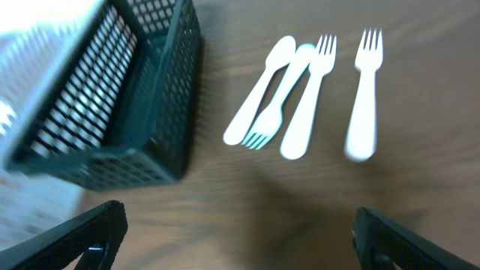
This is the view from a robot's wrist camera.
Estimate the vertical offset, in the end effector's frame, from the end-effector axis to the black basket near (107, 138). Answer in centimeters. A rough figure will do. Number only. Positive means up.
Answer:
-5
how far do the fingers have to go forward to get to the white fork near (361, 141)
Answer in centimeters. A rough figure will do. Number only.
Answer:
12
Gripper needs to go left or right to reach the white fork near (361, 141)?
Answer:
right
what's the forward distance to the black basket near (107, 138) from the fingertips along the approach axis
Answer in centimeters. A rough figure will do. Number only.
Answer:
19
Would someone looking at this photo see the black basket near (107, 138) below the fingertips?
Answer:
no
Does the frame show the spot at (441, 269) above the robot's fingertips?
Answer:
no
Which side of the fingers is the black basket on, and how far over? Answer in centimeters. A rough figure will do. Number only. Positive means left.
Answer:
16
